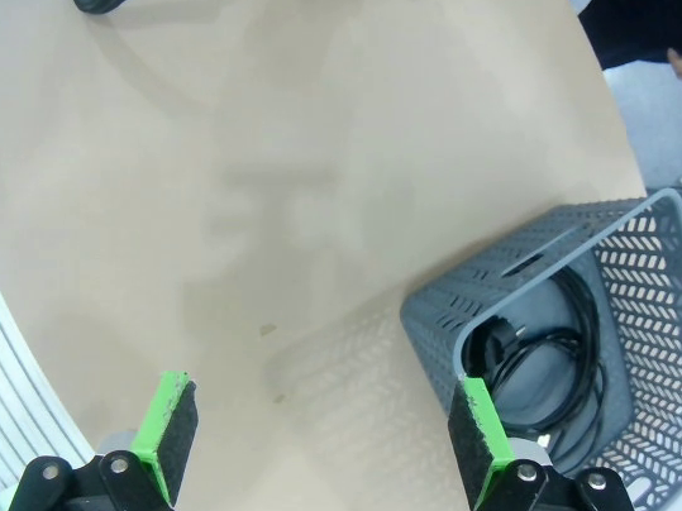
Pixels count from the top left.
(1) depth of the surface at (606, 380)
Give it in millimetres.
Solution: approximately 392 millimetres
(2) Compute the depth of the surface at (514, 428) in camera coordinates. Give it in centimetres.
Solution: approximately 38 centimetres
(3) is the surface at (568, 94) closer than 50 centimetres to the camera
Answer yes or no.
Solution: yes
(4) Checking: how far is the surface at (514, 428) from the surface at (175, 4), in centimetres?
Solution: approximately 47 centimetres
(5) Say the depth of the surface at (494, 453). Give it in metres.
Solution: approximately 0.09 metres
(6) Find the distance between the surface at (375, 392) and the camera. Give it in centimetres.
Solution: approximately 37 centimetres
